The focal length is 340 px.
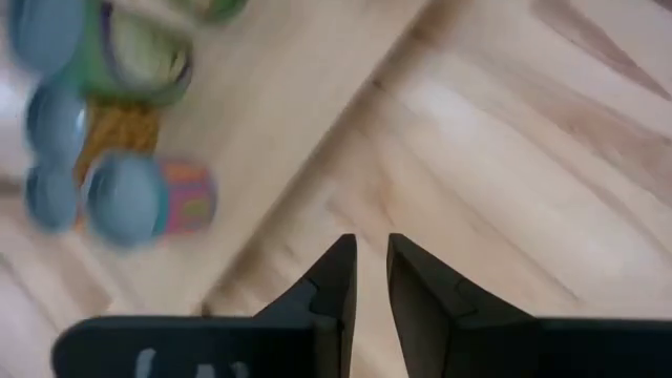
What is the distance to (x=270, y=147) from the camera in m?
0.245

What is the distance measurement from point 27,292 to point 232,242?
0.347 m

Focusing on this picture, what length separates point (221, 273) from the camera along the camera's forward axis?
265 mm

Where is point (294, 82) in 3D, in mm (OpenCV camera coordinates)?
(-32, -75, 236)

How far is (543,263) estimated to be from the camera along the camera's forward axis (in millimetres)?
232

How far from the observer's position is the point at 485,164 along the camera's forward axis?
24.1 centimetres

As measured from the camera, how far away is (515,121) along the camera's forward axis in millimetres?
233

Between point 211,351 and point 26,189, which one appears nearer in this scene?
point 211,351

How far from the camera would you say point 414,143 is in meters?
0.256

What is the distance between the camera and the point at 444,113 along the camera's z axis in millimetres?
248

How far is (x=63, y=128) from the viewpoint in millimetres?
238

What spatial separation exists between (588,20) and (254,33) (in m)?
0.222

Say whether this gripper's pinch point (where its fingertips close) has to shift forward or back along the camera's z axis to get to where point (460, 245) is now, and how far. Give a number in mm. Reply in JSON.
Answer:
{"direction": "forward", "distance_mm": 140}

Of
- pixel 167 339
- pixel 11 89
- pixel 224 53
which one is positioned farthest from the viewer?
pixel 11 89

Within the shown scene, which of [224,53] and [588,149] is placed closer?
[588,149]

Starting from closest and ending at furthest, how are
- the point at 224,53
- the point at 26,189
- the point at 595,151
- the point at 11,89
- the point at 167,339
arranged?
the point at 167,339, the point at 595,151, the point at 224,53, the point at 26,189, the point at 11,89

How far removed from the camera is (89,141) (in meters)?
0.229

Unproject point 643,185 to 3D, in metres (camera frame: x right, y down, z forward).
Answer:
(0.190, -0.004, 0.212)

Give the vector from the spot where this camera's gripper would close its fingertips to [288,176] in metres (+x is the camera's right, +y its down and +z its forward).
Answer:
(-0.047, -0.029, 0.132)

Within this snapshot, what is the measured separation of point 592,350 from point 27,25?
0.294m

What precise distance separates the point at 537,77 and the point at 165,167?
258 millimetres

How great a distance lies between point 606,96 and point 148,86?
30.4cm

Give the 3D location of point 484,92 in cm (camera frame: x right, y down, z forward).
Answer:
(10.1, -6.9, 23.8)

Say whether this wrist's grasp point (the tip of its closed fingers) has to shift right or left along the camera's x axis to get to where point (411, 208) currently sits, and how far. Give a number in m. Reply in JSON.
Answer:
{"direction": "right", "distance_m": 0.043}

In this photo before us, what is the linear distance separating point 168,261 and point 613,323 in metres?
0.303

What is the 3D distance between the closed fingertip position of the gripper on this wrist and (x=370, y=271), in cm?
17.0

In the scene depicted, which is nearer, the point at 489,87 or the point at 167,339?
the point at 167,339
